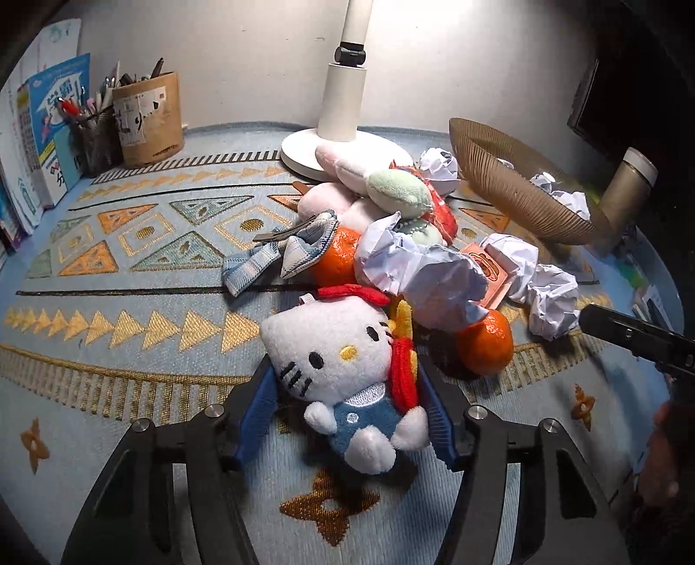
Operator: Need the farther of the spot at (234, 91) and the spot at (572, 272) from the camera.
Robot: That would be the spot at (234, 91).
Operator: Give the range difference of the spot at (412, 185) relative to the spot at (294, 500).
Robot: By about 0.071 meters.
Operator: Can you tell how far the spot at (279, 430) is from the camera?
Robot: The spot at (279, 430) sits about 0.112 meters away.
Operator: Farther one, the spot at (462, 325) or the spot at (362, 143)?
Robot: My answer is the spot at (362, 143).
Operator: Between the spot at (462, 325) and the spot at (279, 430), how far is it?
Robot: About 0.104 meters apart.
